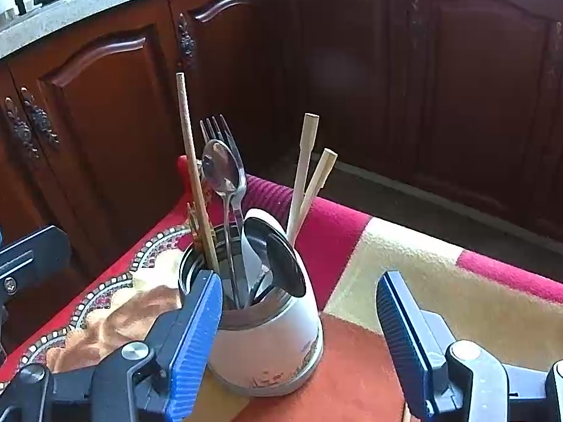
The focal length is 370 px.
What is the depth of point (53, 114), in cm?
61.3
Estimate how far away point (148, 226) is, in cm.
92.0
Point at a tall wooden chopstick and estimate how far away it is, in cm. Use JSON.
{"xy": [308, 134], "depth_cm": 21.5}
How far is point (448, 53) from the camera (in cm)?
81.5
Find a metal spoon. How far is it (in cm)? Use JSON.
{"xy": [219, 166], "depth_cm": 25.1}
